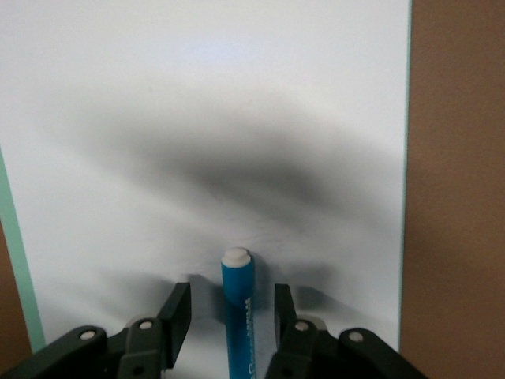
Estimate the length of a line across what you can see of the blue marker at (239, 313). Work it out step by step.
Physical span ≈ 1.3 cm
Edge pixels: (226, 313), (251, 313)
Span in the image = 251 - 226 = 25 px
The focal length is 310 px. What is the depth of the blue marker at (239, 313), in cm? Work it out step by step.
Depth = focal length * physical span / span in the image = 310 * 1.3 / 25 = 16.1 cm
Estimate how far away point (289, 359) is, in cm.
9.1
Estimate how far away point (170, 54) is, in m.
0.15
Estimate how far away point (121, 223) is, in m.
0.17
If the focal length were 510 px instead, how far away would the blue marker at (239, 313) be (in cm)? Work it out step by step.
Depth = focal length * physical span / span in the image = 510 * 1.3 / 25 = 26.5 cm
